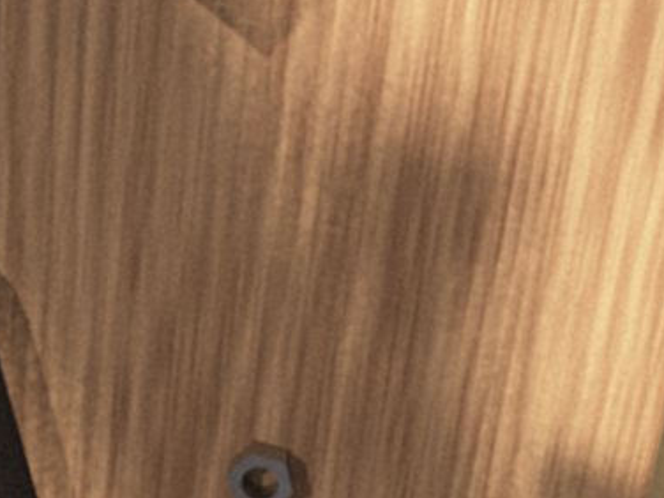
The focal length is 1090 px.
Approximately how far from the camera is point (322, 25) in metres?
0.213

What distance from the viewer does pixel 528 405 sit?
0.772 feet

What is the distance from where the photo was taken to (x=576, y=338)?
9.07 inches

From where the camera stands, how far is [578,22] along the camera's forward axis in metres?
0.211

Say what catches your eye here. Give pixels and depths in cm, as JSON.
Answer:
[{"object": "nut", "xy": [255, 491], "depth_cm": 24.0}]

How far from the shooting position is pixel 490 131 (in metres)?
0.218

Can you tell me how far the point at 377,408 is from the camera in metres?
0.237
